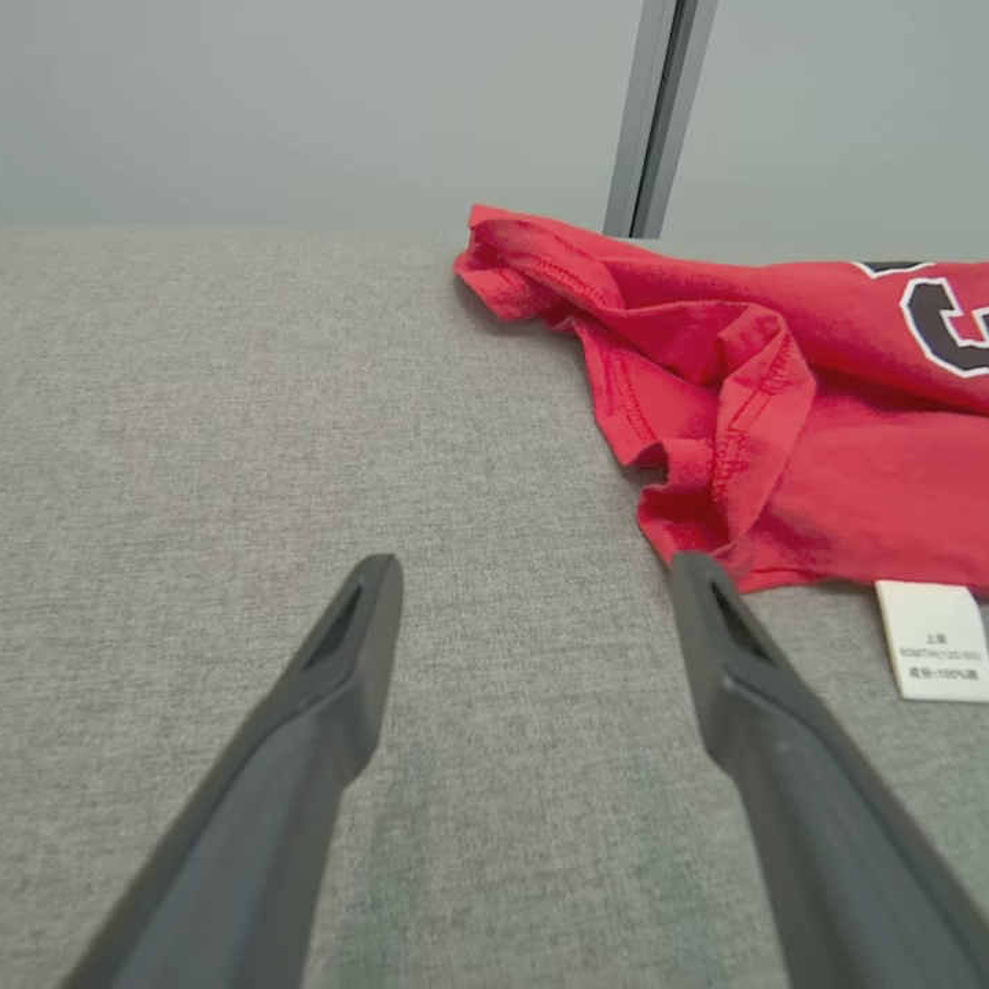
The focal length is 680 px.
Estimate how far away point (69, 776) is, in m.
0.12
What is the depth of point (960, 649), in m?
0.17
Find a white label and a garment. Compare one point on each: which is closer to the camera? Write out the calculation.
White label: pixel (940, 657), depth ~ 16.8 cm
Garment: pixel (945, 423), depth ~ 21.8 cm
Depths: 16.8 < 21.8
Closer: white label
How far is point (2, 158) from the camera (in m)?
0.51
